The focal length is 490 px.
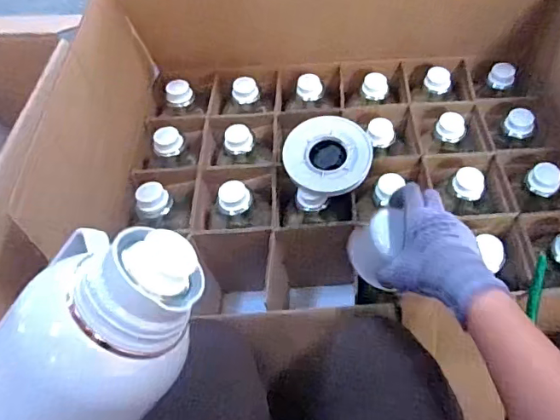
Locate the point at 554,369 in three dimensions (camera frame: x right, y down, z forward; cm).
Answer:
(22.3, 12.7, 39.1)

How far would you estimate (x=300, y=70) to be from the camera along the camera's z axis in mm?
832

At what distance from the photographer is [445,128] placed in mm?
729

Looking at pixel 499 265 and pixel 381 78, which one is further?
pixel 381 78

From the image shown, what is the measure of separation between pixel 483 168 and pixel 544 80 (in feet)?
0.57

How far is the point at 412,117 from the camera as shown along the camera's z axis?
2.521 feet

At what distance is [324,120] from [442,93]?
23.3cm

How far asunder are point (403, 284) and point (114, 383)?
0.27 meters

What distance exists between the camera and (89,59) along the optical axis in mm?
600

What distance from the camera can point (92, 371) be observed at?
350 mm

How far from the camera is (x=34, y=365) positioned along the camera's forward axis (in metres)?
0.34

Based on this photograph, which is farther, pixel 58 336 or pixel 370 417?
pixel 370 417

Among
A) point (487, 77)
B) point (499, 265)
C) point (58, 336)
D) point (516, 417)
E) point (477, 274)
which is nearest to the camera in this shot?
point (58, 336)

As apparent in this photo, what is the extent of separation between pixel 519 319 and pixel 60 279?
14.20 inches

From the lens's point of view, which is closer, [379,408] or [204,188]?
[379,408]

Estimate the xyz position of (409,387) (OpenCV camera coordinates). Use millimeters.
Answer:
(135, 177, 510)

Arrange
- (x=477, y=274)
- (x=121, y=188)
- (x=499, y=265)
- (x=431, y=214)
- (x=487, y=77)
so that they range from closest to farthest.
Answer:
(x=477, y=274) < (x=431, y=214) < (x=499, y=265) < (x=121, y=188) < (x=487, y=77)

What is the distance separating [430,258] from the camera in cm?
47.0

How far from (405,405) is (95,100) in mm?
501

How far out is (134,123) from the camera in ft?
2.52

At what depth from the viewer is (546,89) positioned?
0.70 m

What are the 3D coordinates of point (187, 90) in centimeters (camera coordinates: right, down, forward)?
(-15.0, -20.4, 82.4)

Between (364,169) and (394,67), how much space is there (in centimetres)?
26.4
